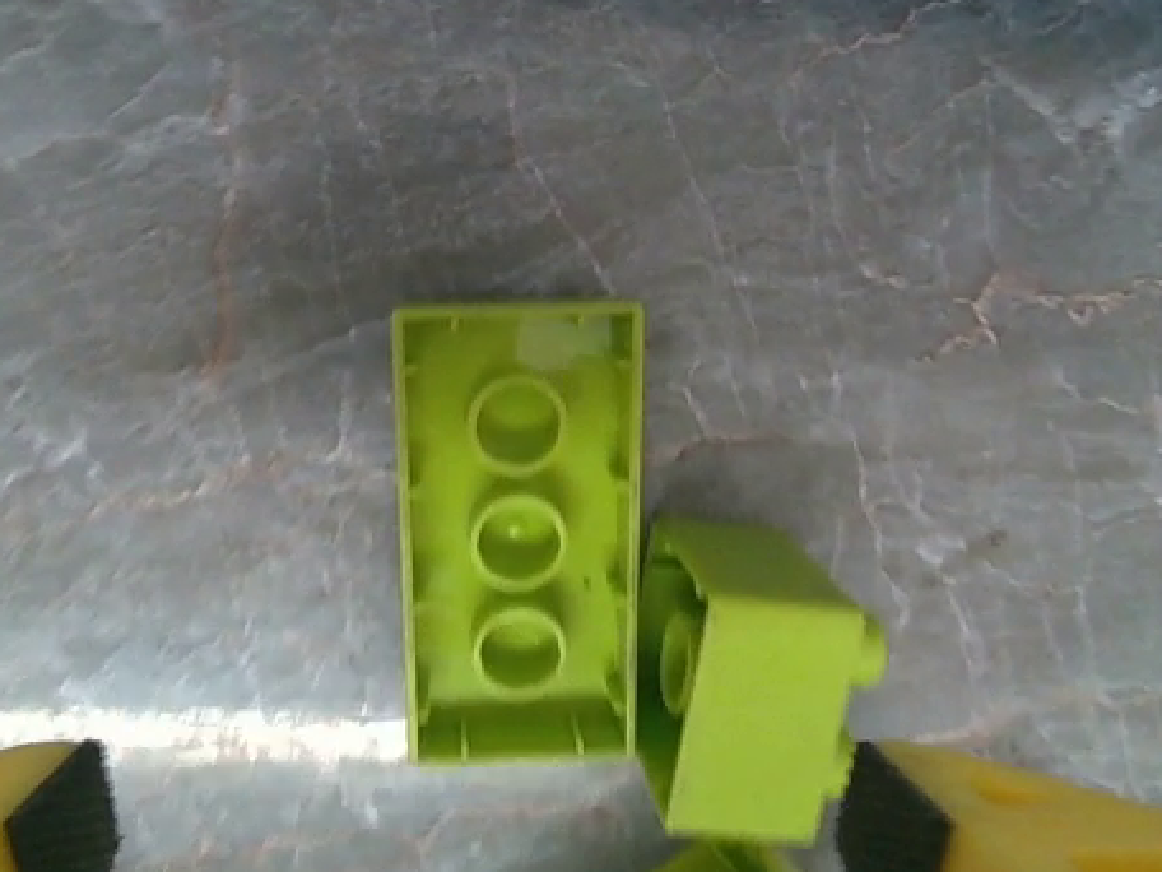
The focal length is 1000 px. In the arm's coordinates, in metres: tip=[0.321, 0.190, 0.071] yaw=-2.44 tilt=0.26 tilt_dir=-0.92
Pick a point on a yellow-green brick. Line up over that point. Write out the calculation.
Yellow-green brick: pixel (758, 648)
Going straight down, the gripper lands at: (470, 604)
Offset right in the picture ≈ 0.034 m
Offset up in the picture ≈ 0.003 m
Picture right, in the arm's axes = (cos(yaw), sin(yaw)) = (cos(-2.44), sin(-2.44)) = (-0.764, -0.645)
Picture up, in the arm's axes = (-sin(yaw), cos(yaw)) = (0.645, -0.764)
Move = offset right × picture right + offset up × picture up = 0.034 × (-0.764, -0.645) + 0.003 × (0.645, -0.764) = (-0.024, -0.024) m
Target = tip + move = (0.321, 0.190) + (-0.024, -0.024) = (0.297, 0.166) m
Distance to move = √((-0.024)² + (-0.024)²) = 0.034 m
Lined up before the move (within 0.02 m)? 0.034 ≥ 0.02, so no
